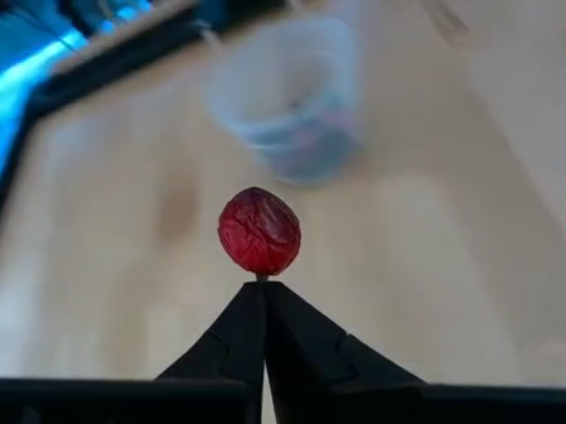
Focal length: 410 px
The width of the red fruit is 1 in.
